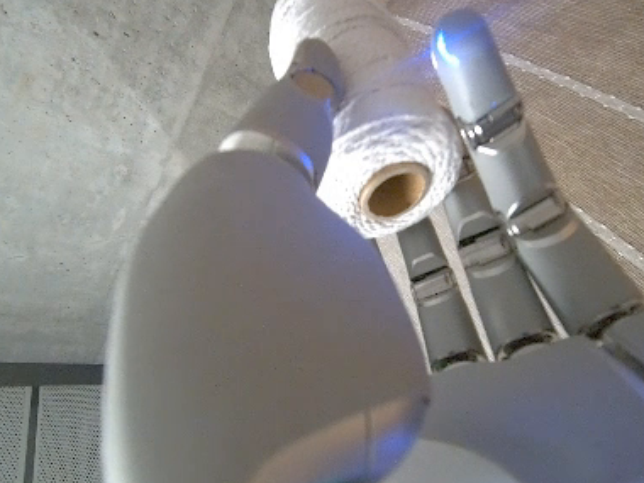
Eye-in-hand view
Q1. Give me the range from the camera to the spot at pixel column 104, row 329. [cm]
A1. 121 cm, roughly.

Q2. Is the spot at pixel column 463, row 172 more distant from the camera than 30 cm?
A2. no

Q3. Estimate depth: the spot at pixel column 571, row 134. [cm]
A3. I'd say 42 cm.

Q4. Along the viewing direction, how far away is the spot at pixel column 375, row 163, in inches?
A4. The camera is 5 in from the spot at pixel column 375, row 163.

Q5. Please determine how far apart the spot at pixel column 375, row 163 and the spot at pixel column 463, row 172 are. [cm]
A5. The distance is about 3 cm.

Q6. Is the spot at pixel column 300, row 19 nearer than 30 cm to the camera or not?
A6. yes

